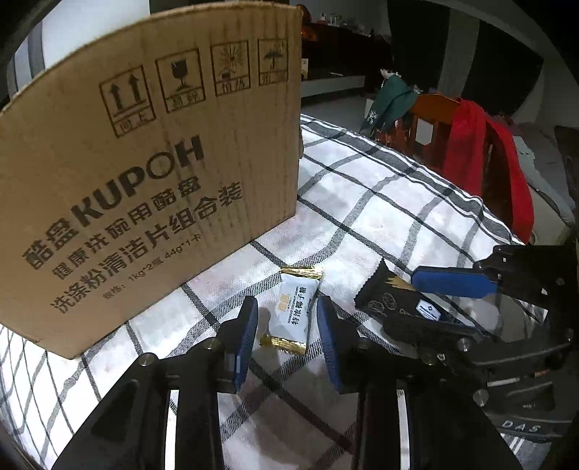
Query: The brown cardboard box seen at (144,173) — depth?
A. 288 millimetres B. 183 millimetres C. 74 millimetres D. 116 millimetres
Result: C
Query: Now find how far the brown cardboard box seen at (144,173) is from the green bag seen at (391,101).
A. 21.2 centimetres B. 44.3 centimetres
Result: B
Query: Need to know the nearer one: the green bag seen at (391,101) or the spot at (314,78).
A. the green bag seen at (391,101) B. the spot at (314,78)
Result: A
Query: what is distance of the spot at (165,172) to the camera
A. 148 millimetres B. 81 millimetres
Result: B
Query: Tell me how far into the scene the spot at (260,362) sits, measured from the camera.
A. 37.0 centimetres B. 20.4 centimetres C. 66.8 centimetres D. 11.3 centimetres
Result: D
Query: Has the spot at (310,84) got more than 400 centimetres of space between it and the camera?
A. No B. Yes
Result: A
